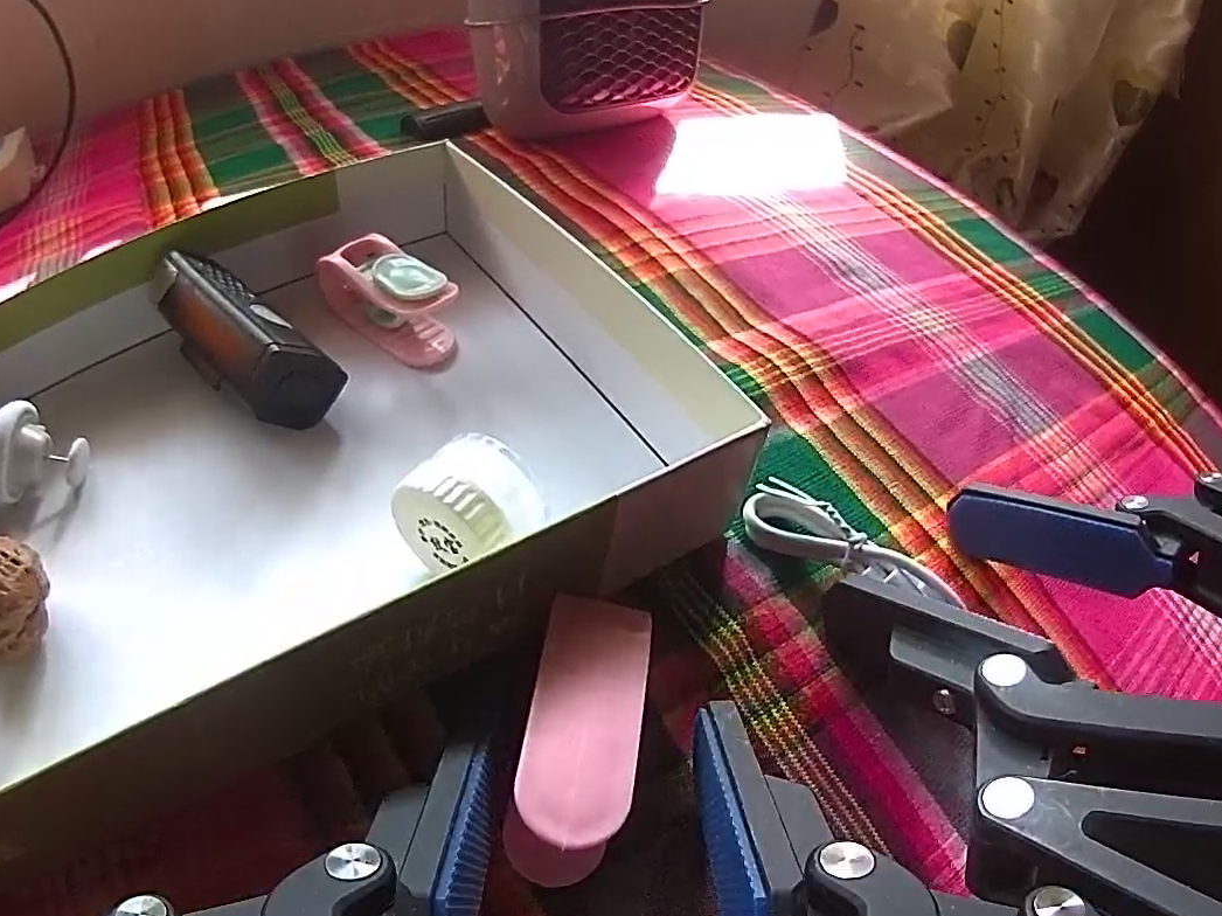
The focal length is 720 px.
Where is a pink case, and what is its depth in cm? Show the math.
Pixel: (578, 761)
Edge pixels: (525, 733), (637, 757)
Size in pixels = sqrt((637 - 525)**2 + (757 - 733)**2) = 115 px
True size ~ 1.7 cm
Distance from the camera = focal length * true size / size in pixels = 720 * 1.7 / 115 = 10.6 cm
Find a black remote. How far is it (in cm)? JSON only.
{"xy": [241, 345], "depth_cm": 14.6}
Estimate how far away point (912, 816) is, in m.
0.125
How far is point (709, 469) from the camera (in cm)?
13.1
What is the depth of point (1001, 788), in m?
0.081
